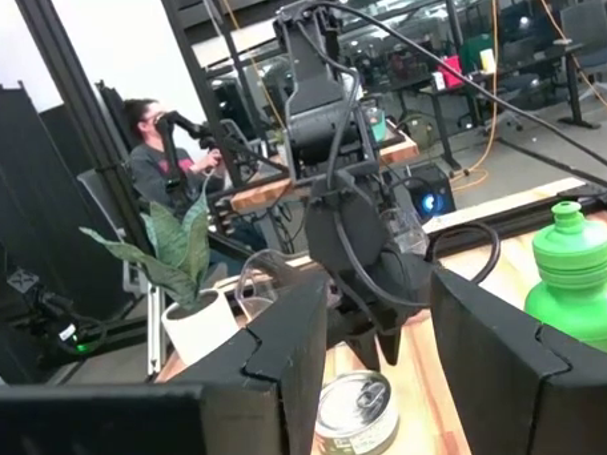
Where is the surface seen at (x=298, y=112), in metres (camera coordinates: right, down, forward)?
(-0.004, -0.109, 0.411)

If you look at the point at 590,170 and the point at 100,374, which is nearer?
the point at 100,374

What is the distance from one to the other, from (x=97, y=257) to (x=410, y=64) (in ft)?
10.784

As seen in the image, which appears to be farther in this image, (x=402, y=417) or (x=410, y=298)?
(x=402, y=417)

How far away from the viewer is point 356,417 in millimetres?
389

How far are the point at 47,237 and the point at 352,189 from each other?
279.2 cm

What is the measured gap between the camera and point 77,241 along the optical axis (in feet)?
9.587

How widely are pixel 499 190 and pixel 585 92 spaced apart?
6.959ft

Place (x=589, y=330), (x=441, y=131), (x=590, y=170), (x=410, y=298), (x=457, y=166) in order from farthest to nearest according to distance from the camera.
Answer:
(x=441, y=131)
(x=457, y=166)
(x=590, y=170)
(x=410, y=298)
(x=589, y=330)

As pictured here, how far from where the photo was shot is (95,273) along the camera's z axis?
9.842 feet

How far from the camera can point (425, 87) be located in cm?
423.6

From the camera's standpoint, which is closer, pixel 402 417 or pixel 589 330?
pixel 589 330

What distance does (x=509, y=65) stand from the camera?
12.181 ft

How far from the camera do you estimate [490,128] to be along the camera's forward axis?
4342 millimetres

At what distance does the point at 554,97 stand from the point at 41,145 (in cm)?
446.1

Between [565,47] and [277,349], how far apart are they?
454.1 cm

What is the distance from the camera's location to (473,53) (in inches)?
143.23

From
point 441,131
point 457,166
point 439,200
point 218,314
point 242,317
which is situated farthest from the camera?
point 441,131

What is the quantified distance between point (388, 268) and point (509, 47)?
13.653 ft

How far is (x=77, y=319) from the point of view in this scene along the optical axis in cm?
82.8

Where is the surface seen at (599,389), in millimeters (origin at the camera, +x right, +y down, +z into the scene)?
(33, 18, 45)

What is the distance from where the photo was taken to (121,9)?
9.222 ft

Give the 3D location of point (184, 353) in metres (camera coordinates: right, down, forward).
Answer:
(-0.170, 0.181, 0.643)
